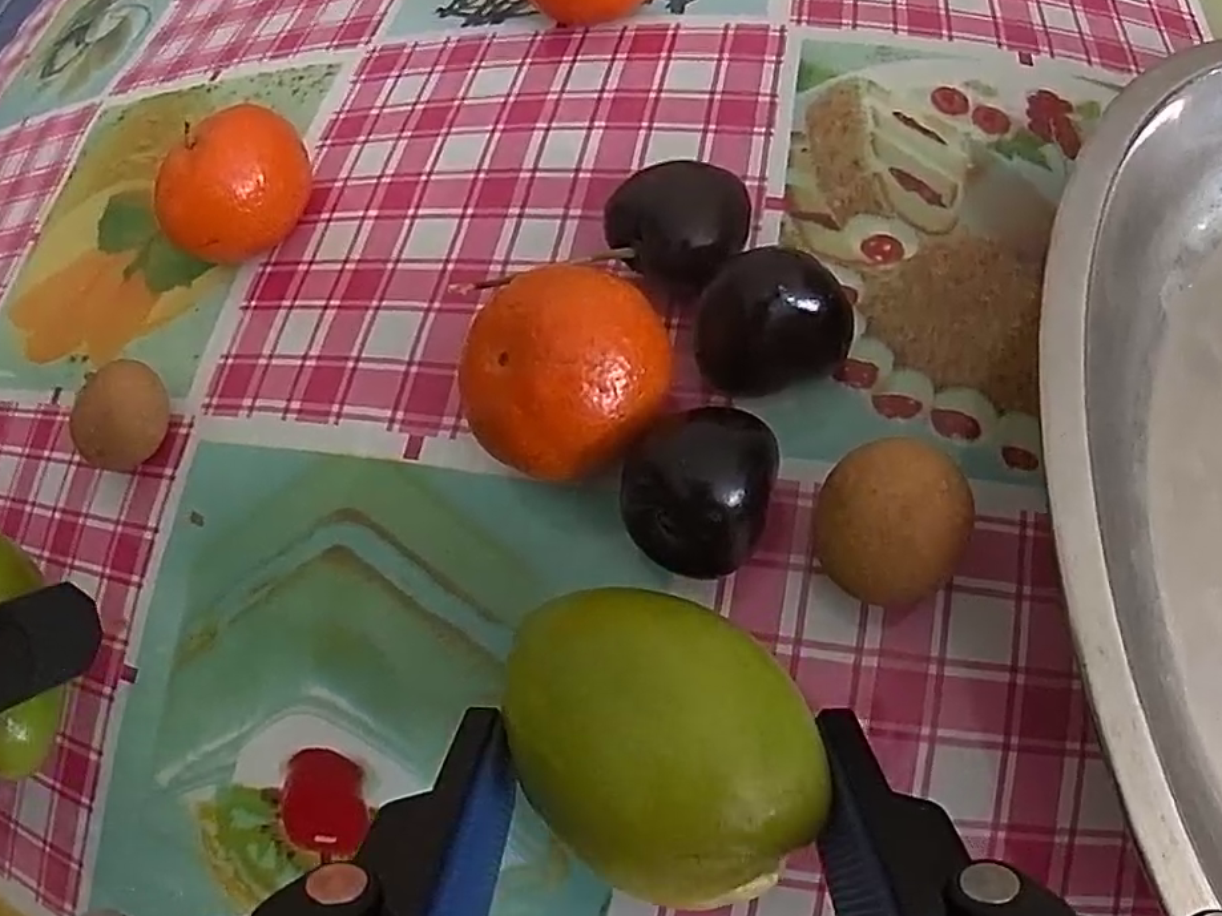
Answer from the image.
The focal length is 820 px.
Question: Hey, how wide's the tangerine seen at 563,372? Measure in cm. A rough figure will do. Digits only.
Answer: 4

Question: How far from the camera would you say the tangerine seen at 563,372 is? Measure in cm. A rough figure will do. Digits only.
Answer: 12

